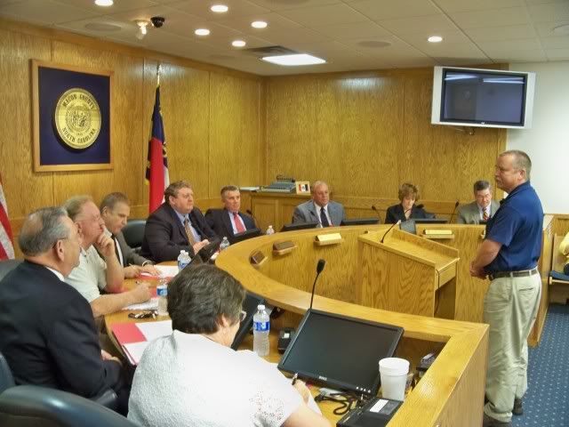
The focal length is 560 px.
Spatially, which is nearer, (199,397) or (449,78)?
(199,397)

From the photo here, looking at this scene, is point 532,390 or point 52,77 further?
point 52,77

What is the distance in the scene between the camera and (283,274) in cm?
397

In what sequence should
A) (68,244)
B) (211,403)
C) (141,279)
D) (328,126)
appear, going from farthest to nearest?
(328,126) → (141,279) → (68,244) → (211,403)

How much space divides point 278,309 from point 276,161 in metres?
5.72

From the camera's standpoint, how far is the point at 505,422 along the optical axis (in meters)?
3.11

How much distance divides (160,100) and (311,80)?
2.38m

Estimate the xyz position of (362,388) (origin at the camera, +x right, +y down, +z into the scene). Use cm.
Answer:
(25, 56, 180)

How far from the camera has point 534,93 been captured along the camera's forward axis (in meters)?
6.41

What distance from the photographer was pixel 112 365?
7.06 ft

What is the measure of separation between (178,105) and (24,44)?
1.97 metres

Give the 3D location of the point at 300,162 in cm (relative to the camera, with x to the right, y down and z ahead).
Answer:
(23, -72, 782)

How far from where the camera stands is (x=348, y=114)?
24.4ft

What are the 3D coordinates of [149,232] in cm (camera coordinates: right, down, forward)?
(-101, 14, 420)

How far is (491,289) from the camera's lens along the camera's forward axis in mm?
3197

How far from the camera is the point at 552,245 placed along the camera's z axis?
580 centimetres

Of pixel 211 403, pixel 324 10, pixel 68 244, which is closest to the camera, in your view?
pixel 211 403

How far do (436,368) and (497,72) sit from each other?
17.3 ft

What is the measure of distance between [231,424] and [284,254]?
9.06 feet

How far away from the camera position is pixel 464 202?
270 inches

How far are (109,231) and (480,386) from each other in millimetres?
2395

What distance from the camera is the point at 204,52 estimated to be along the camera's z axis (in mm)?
6090

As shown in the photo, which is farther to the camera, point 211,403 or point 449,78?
point 449,78
